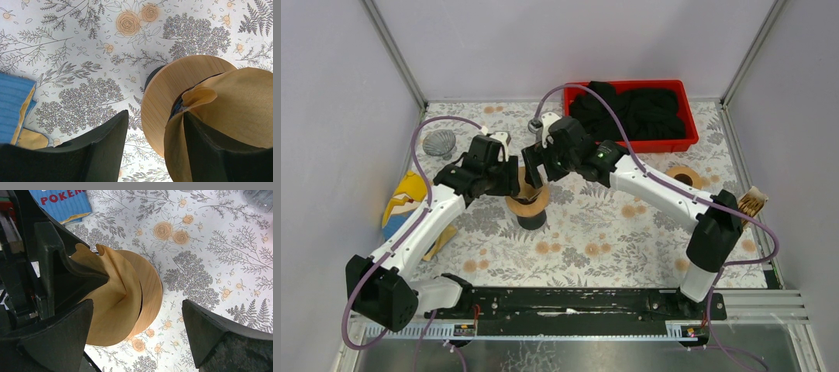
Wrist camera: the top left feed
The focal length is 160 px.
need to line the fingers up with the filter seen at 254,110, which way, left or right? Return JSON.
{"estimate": "right"}
